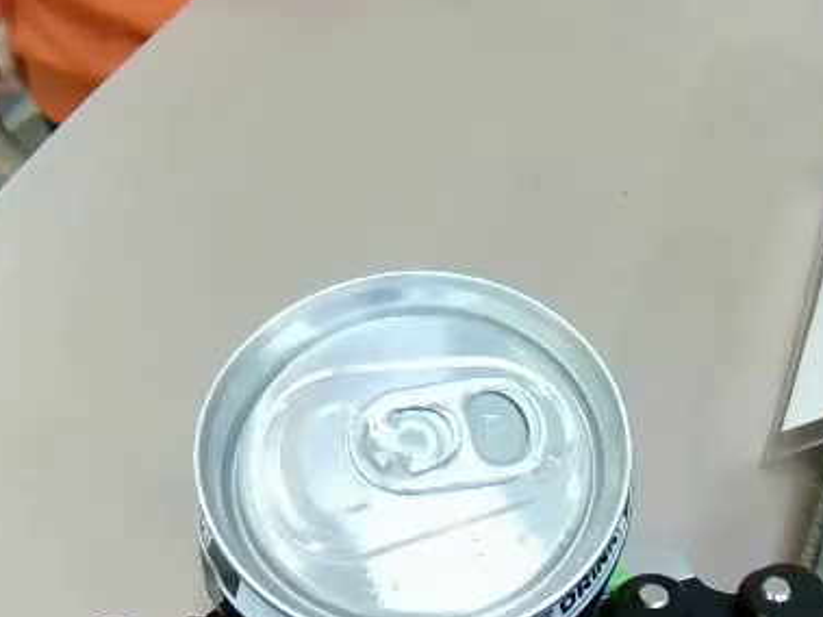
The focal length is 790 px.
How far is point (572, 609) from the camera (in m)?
0.099
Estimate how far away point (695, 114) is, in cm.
30.3
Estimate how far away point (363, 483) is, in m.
0.103
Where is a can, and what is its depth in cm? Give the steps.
Position in the image: (413, 452)
Opposite edges: (208, 404), (595, 601)
Size in the image = sqrt((595 - 208)^2 + (601 - 404)^2) = 434 px
Physical size ≈ 6.0 cm
Depth = focal length * physical size / size in the image = 790 * 6.0 / 434 = 10.9 cm
